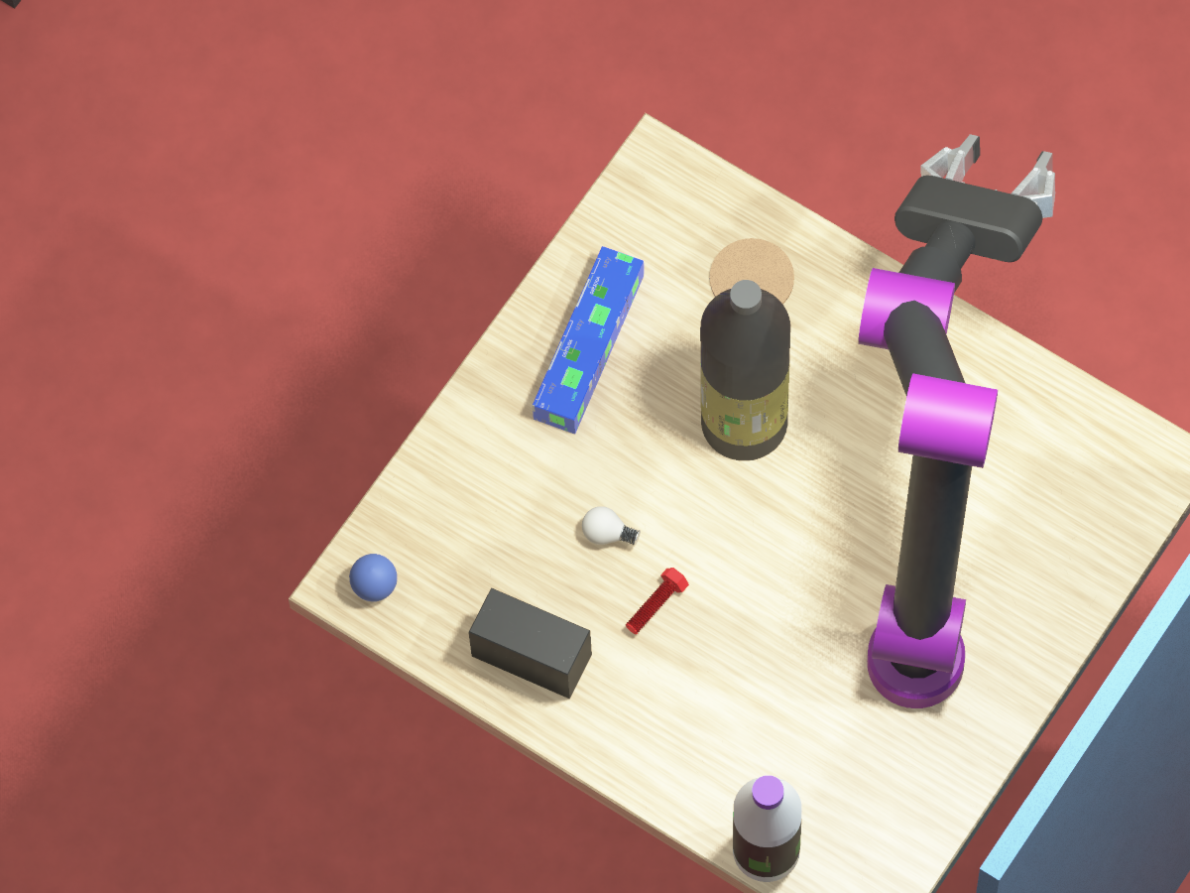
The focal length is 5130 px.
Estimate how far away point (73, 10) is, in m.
6.38
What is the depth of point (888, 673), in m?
5.05
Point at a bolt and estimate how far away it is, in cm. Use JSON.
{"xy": [657, 598], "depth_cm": 510.5}
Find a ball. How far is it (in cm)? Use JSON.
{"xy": [373, 577], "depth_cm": 509.1}
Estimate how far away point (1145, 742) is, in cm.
488.8
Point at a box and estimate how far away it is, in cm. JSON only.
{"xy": [588, 339], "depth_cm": 519.4}
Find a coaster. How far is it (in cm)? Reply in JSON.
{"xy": [753, 266], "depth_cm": 525.9}
